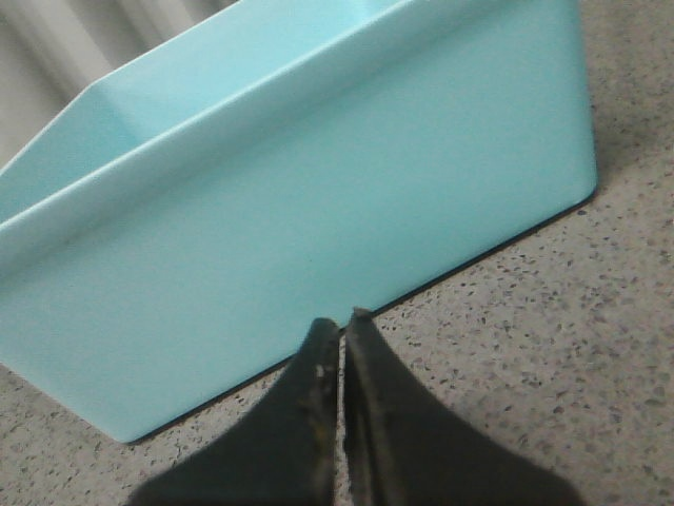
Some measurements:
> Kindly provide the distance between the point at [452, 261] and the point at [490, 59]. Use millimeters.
77 mm
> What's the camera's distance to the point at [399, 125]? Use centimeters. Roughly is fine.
16 cm
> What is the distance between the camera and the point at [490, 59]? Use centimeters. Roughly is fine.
16 cm
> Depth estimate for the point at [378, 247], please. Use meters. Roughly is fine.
0.19 m
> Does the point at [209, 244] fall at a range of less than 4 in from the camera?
nope
